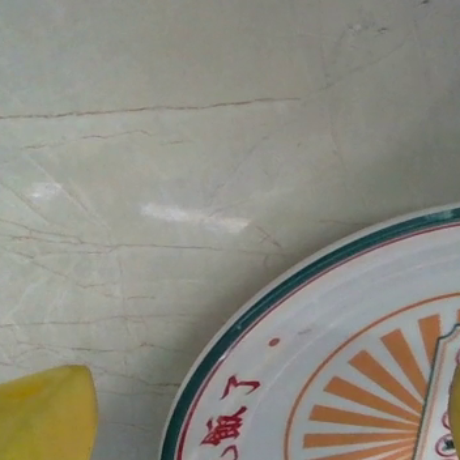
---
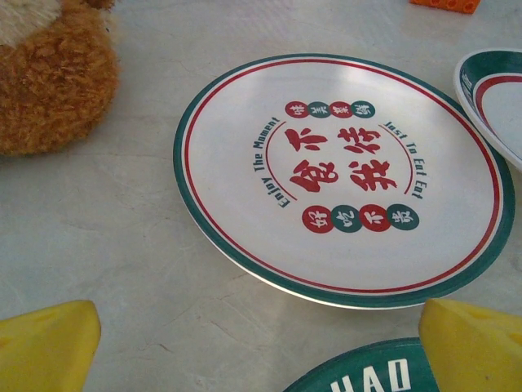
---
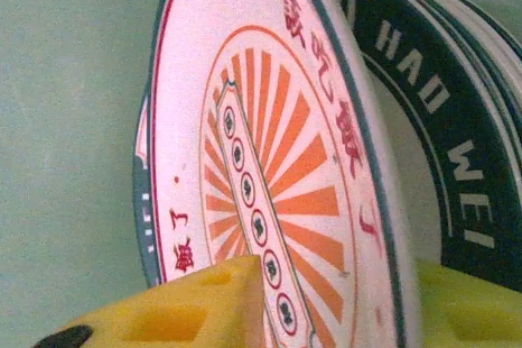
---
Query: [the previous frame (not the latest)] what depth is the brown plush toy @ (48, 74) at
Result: It's roughly 15.2 cm from the lens.
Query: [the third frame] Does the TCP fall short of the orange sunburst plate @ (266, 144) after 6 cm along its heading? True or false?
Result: False.
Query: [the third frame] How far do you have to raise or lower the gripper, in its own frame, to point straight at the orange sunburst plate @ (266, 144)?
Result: Shift 1.1 cm up to line up.
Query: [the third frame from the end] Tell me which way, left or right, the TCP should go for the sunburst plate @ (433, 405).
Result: Confirmed: right.
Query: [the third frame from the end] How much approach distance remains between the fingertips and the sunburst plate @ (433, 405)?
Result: 5.5 cm.
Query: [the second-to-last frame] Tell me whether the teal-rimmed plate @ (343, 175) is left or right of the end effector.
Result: Going by the photo, right.
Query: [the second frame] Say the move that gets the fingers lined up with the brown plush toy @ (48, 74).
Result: Roughly 10.0 cm to the left and 5.9 cm up.
